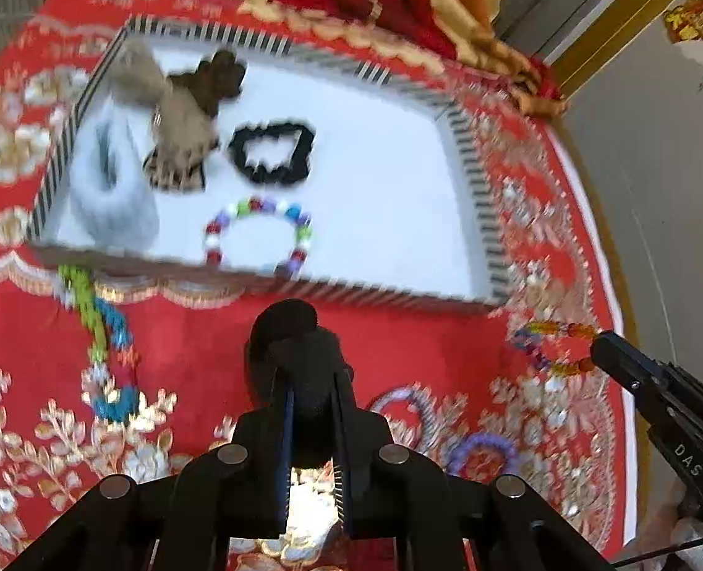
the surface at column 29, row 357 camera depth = 15.6 cm
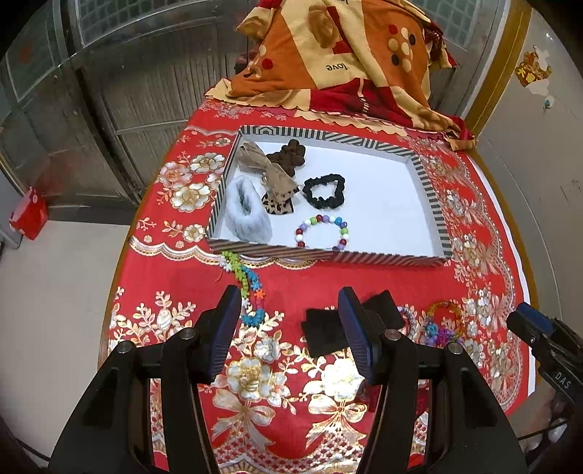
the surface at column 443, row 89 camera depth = 56.2 cm
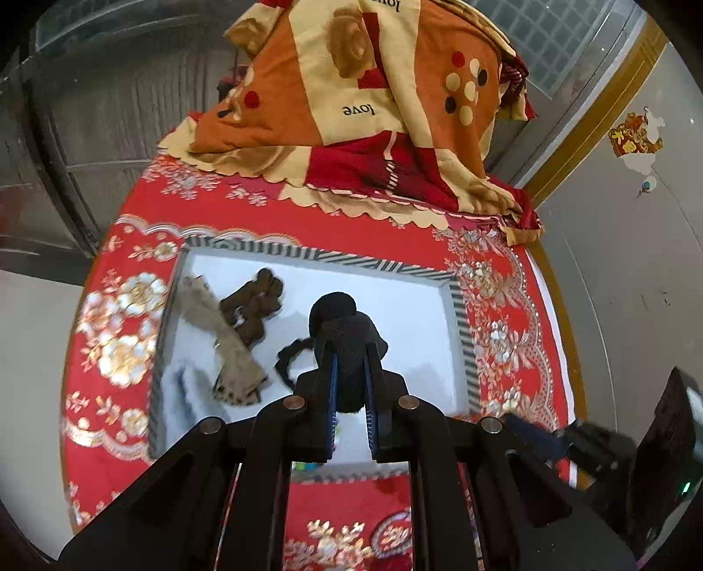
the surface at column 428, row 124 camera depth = 38.6 cm
